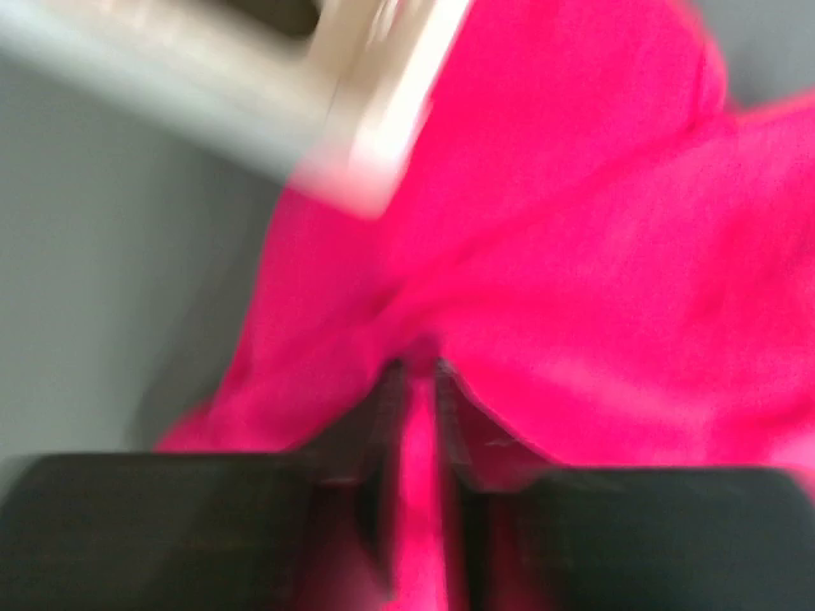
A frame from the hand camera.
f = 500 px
Question: teleop check: sideways distance from claw to the pink cloth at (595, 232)? Measure in centimetres. A rough figure will do. Spell it out.
Answer: right: five centimetres

Question: distance camera the pink cloth
Measure in centimetres. A rough figure will do. Spell it out.
Answer: fourteen centimetres

